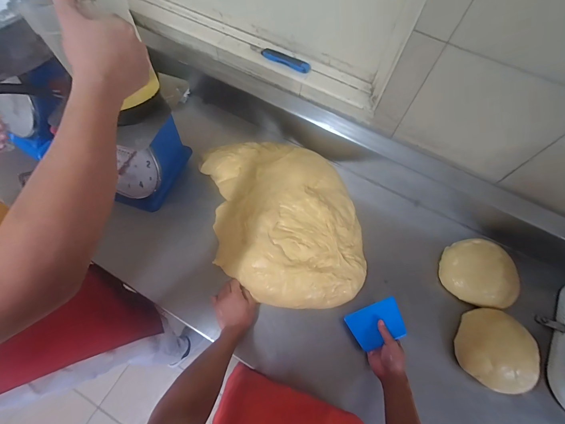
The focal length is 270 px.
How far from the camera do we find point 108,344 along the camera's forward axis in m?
0.628

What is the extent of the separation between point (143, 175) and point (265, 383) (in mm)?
600

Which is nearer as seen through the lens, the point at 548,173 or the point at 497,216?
the point at 548,173

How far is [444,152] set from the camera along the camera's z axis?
72.8 centimetres

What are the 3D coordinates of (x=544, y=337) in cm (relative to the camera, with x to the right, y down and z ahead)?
(66.2, 31.8, 68.7)

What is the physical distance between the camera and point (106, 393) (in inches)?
49.15

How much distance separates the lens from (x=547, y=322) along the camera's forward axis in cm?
68.8

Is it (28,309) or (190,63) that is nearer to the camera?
(28,309)

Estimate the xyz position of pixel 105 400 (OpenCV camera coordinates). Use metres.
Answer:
(-0.806, 0.860, 1.240)

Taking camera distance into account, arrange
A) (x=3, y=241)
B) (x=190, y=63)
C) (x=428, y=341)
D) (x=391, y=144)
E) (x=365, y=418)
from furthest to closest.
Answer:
(x=190, y=63), (x=391, y=144), (x=428, y=341), (x=365, y=418), (x=3, y=241)

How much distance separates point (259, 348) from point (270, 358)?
3.4cm

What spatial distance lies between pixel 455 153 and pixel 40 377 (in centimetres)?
102.2

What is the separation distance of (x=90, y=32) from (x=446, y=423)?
0.955 m

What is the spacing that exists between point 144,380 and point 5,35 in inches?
57.59

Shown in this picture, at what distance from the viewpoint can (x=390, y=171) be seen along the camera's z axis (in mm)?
834

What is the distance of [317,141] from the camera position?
86.4cm

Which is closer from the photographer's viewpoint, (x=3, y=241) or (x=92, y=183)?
(x=3, y=241)

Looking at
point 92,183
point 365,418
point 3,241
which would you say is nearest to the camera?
point 3,241

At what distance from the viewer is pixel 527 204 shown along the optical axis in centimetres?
69.2

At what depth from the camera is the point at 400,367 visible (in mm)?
582

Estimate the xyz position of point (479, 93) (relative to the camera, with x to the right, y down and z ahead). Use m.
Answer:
(0.460, -0.276, 0.634)

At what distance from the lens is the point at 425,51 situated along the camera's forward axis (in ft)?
1.872

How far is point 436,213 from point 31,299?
934 mm
